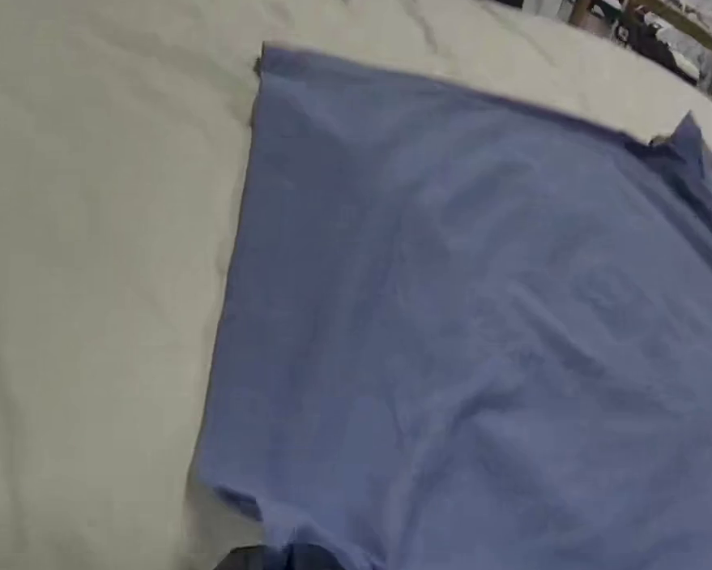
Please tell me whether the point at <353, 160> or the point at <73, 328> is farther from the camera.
The point at <353, 160>.
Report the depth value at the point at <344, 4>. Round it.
Around 57 cm.
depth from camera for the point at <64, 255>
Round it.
Around 21 cm.
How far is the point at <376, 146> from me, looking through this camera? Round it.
Around 33 cm.
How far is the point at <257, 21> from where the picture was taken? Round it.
Around 46 cm.
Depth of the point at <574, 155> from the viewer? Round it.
Around 42 cm.
